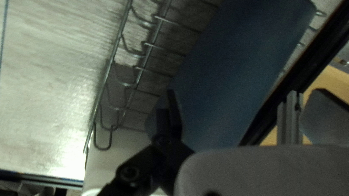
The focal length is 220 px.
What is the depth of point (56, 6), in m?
0.20
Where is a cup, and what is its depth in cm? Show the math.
Position in the image: (230, 66)
Edge pixels: (197, 42), (272, 86)
Size in pixels = √((272 - 197)² + (86 - 42)²) = 87 px
Actual size ≈ 7.5 cm
Distance from the camera = focal length × actual size / size in pixels = 220 × 7.5 / 87 = 19.0 cm
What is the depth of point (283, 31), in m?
0.17
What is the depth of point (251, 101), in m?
0.18
